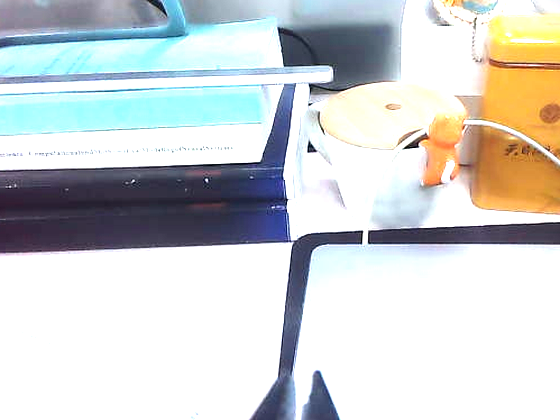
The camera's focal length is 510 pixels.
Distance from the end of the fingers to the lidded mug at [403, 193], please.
25.6 centimeters

